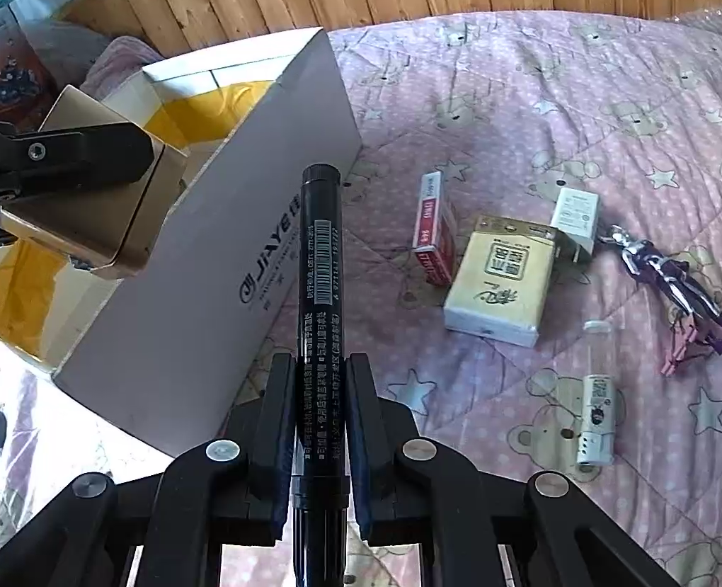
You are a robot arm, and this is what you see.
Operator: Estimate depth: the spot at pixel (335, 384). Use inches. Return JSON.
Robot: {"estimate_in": 4.6}
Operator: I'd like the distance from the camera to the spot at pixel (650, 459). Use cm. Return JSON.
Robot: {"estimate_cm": 17.6}
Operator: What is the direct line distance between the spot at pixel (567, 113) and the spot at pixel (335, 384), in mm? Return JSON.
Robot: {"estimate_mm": 352}
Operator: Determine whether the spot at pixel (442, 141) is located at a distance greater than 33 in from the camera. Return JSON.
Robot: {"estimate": false}
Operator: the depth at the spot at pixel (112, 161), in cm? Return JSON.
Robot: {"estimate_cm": 10.7}
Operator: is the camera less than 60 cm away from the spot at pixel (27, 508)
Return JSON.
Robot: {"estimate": true}
